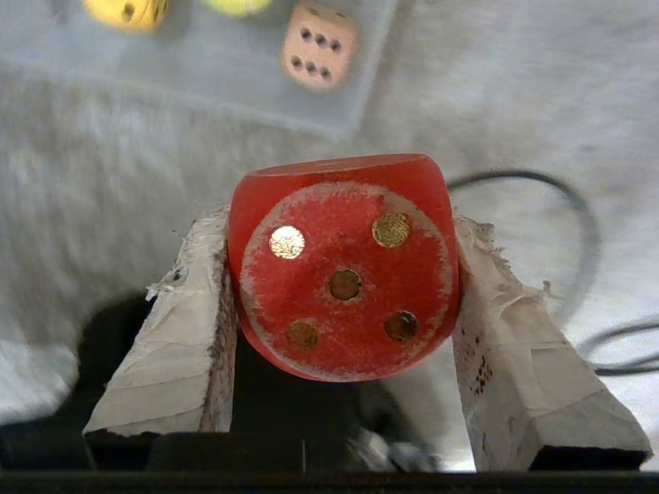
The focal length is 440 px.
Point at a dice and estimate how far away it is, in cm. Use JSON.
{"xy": [320, 45], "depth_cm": 31.2}
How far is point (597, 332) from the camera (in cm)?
54.2
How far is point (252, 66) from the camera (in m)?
0.37
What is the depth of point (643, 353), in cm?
56.6
